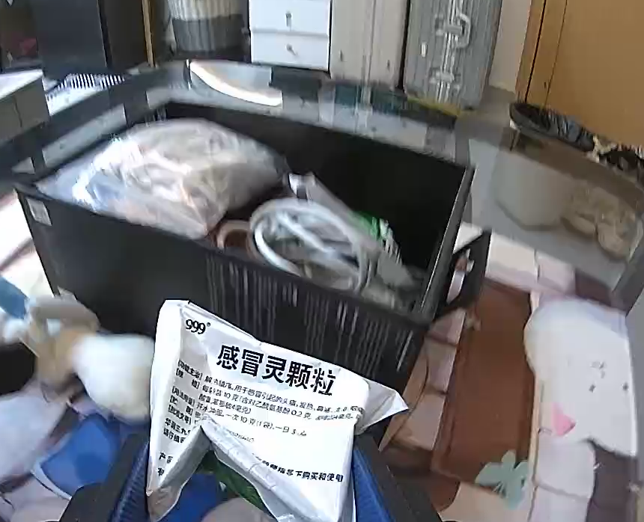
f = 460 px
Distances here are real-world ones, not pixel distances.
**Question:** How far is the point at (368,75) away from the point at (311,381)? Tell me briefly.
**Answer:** approx 1885mm

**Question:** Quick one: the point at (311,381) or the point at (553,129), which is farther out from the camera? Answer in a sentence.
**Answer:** The point at (553,129) is further away.

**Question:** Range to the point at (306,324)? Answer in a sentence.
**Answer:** It's about 144mm away.

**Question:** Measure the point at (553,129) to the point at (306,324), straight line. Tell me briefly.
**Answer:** Around 1291mm, point to point.

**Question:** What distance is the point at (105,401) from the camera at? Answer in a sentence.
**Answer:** The point at (105,401) sits about 153mm away.

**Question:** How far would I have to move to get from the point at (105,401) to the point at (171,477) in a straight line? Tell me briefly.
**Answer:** ~71mm

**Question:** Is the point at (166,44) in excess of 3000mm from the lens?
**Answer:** no

